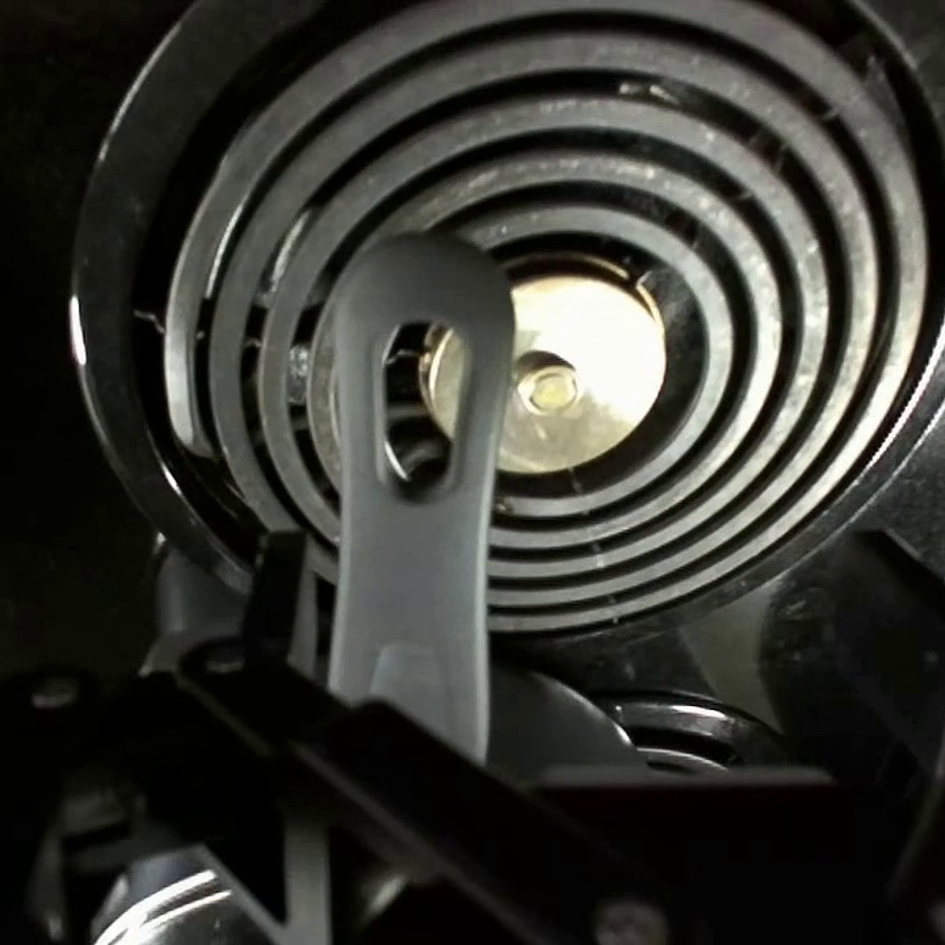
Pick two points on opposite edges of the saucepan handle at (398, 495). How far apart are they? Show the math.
Real size ≈ 2.7 cm
Opposite edges: (341, 494), (493, 499)
Apparent size = √((493 - 341)² + (499 - 494)²) = 152 px
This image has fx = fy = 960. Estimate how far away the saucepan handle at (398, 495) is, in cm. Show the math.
Distance from the camera = focal length × real size / apparent size = 960 × 2.7 / 152 = 17.1 cm
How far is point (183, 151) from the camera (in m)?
0.211
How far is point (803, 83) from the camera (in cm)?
20.7
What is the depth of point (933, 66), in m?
0.212
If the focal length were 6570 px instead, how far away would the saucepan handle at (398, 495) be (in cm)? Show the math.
Distance from the camera = focal length × real size / apparent size = 6570 × 2.7 / 152 = 116.7 cm
